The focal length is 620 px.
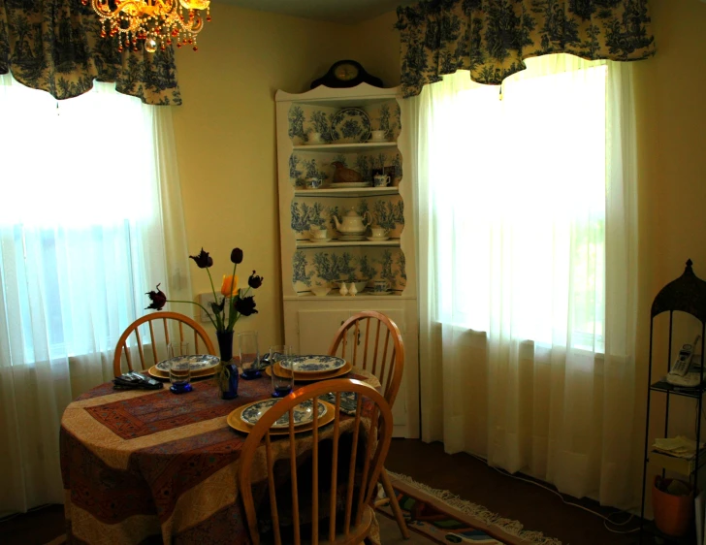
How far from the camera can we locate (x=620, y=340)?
2727 millimetres

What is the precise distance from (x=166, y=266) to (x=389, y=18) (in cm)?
196

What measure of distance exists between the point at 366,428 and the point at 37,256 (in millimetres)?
1880

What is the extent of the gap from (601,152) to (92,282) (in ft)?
8.14

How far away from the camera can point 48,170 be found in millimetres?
2932

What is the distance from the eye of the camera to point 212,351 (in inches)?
112

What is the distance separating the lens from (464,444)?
3523 millimetres

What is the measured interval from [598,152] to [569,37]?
513 millimetres

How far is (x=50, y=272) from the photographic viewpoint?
297 centimetres

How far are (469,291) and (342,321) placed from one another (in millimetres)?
764

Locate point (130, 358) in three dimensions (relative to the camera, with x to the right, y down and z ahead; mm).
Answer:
(-1068, 412, 2967)

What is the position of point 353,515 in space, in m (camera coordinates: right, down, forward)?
(0.00, 0.77, 1.96)

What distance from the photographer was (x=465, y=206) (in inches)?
131

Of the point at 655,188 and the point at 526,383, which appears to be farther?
the point at 526,383

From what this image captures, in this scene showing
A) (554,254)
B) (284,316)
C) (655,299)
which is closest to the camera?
(655,299)

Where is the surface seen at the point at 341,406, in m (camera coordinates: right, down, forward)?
(-0.04, 0.44, 2.04)

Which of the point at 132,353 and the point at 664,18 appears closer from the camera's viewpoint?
the point at 664,18

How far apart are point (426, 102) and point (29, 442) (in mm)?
2682

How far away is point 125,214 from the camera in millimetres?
3146

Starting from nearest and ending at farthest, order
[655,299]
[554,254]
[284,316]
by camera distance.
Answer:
1. [655,299]
2. [554,254]
3. [284,316]

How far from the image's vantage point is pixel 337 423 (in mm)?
1761

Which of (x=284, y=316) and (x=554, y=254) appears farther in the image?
(x=284, y=316)

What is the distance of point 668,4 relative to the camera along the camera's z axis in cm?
250
